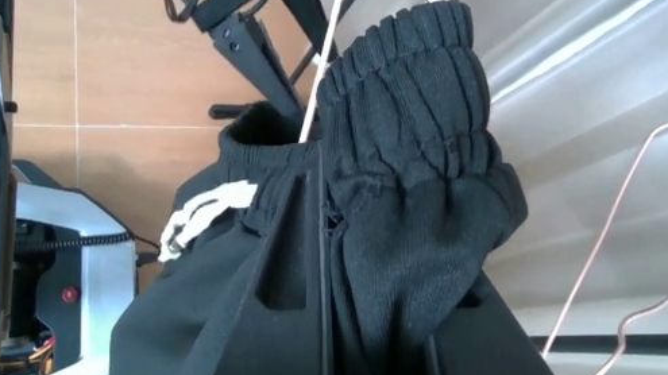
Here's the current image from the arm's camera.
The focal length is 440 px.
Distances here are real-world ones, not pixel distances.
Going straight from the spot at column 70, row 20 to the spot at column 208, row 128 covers 1.6 feet.
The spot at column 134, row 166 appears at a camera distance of 3.9 feet.
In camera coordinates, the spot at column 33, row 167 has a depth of 3.0 feet.
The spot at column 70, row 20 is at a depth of 4.1 feet.
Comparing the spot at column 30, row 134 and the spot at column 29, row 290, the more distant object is the spot at column 30, row 134.
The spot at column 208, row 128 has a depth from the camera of 4.3 feet.
